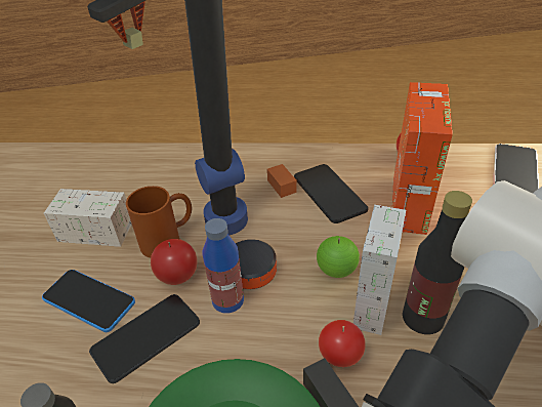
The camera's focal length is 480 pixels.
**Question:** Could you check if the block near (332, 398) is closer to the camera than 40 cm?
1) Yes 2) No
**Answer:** 2)

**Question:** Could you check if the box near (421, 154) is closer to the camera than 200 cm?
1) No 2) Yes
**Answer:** 2)

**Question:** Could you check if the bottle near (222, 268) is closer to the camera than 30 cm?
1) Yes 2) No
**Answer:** 2)

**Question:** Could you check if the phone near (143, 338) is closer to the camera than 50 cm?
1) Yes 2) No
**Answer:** 2)

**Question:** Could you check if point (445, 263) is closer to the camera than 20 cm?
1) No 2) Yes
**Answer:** 1)

